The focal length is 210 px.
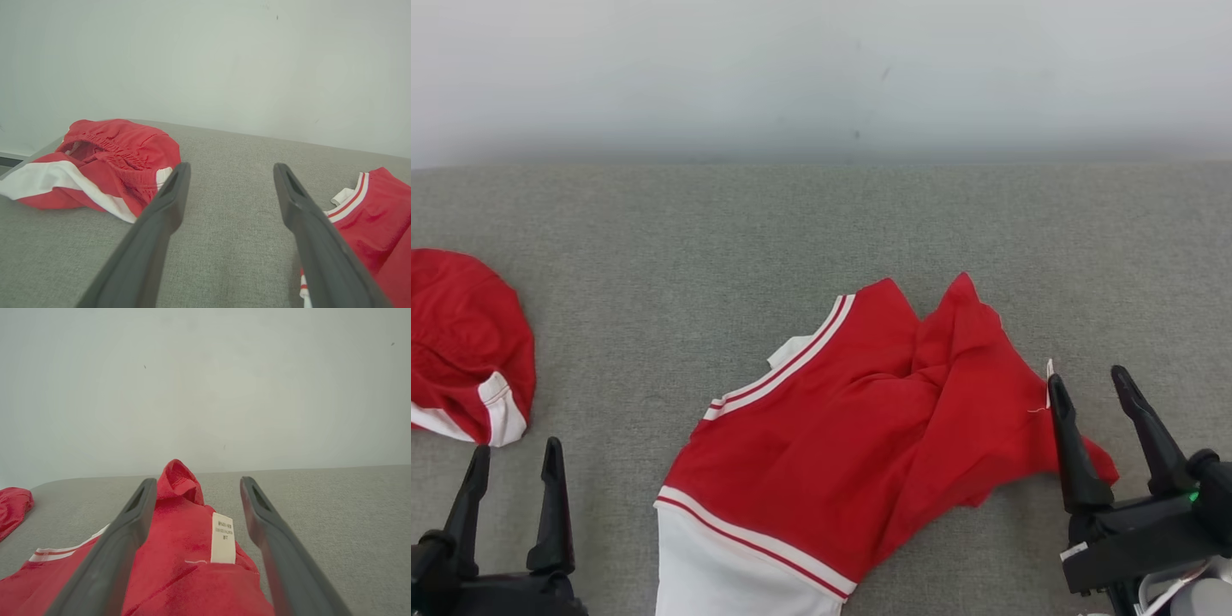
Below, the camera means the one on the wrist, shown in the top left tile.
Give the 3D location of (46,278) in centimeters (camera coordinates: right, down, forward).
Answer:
(-13.8, 10.8, 18.0)

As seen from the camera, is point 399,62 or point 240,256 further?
point 399,62

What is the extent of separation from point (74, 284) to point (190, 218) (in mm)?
118

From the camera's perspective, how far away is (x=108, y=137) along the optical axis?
0.965 feet

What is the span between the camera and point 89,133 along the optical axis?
289 mm

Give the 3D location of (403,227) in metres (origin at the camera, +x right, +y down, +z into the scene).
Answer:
(0.204, 0.076, 0.185)

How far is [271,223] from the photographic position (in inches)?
9.07

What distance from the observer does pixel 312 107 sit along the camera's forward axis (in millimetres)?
590

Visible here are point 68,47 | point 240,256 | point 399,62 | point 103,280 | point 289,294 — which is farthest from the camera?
point 68,47

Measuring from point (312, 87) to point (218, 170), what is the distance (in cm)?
43.9

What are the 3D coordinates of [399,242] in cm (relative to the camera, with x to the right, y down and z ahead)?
(19.2, 8.7, 17.7)

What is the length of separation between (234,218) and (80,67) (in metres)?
0.647

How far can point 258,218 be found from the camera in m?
0.236

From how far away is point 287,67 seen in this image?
21.81 inches

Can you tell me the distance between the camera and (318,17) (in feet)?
1.620

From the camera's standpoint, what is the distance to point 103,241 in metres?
0.210

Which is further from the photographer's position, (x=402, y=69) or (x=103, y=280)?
(x=402, y=69)

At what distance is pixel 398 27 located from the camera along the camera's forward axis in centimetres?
47.2

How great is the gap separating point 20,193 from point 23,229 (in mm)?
38

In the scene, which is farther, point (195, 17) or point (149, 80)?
point (149, 80)

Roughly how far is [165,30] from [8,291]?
23.19 inches

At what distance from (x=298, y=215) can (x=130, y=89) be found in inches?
25.82

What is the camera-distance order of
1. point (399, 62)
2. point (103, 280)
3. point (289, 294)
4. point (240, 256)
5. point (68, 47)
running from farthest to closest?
point (68, 47) > point (399, 62) > point (240, 256) > point (289, 294) > point (103, 280)
